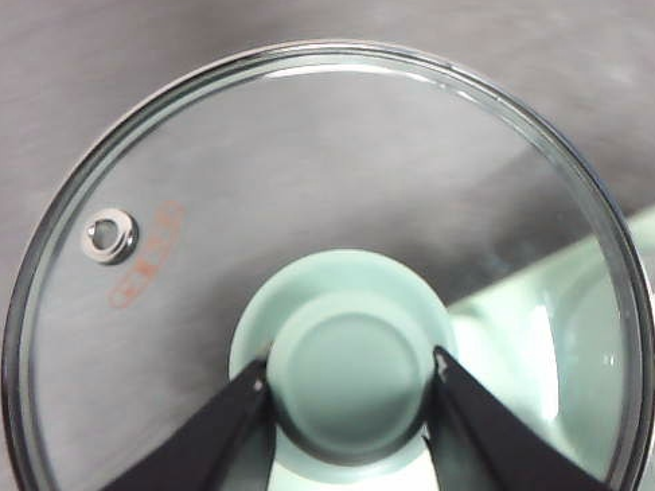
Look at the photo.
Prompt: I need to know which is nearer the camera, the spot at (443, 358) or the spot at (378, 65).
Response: The spot at (443, 358)

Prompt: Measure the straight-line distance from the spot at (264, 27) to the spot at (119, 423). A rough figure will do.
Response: 28cm

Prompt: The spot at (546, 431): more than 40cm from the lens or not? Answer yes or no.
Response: No

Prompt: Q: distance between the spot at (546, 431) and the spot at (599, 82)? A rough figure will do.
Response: 27cm

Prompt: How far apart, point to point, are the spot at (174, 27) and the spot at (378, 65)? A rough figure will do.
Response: 32cm

